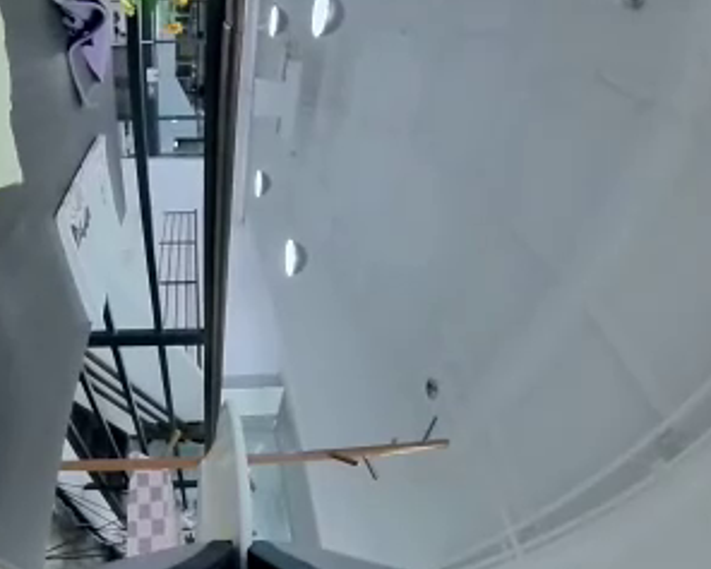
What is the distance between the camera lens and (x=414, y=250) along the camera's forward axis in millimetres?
4514

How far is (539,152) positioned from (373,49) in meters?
2.905

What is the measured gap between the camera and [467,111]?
3.712m

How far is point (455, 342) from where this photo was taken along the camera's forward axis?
12.734ft

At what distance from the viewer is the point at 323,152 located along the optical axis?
5.944 meters

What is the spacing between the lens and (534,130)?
10.035ft

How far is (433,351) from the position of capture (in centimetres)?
415.3

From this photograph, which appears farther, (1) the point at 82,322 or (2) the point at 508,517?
(2) the point at 508,517

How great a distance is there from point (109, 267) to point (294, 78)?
20.939ft

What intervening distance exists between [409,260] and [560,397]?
91.70 inches

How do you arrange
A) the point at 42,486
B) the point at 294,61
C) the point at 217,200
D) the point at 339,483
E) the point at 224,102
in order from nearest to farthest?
the point at 42,486, the point at 224,102, the point at 217,200, the point at 339,483, the point at 294,61

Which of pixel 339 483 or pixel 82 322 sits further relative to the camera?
pixel 339 483

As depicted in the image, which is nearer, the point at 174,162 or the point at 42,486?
the point at 42,486

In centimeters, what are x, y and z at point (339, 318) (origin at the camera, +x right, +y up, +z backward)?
(-21.7, -48.5, -542.6)

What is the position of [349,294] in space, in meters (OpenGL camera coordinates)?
(-0.082, -0.137, -5.490)

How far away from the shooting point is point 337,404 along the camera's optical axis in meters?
4.454

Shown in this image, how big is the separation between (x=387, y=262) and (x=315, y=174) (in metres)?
2.095

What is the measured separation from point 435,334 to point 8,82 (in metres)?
4.186

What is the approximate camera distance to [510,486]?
2983 mm

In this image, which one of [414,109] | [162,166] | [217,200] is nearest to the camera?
[217,200]

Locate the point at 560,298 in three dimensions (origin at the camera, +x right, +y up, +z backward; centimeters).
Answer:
(159.9, -6.0, -288.3)

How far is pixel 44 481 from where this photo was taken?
0.230m

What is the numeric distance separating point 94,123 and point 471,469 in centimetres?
393.4
